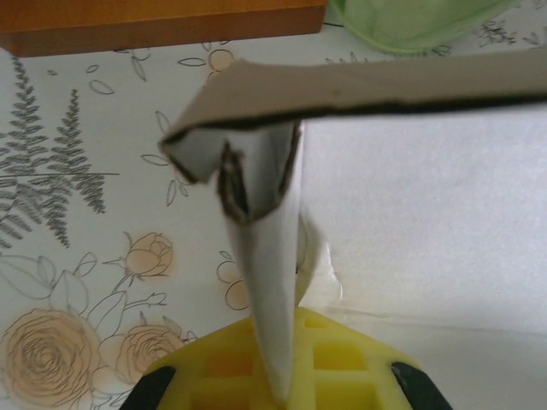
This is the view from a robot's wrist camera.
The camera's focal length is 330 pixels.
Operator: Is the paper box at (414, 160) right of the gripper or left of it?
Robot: right
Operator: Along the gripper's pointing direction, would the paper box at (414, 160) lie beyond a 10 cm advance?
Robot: No
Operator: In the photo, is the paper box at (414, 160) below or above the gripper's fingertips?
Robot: Above
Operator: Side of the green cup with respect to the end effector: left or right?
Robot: right
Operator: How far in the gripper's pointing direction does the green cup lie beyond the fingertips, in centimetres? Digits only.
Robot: 5.0
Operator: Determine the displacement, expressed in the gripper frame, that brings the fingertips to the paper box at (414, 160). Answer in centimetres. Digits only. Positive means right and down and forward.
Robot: 4.8, -3.4, 4.6
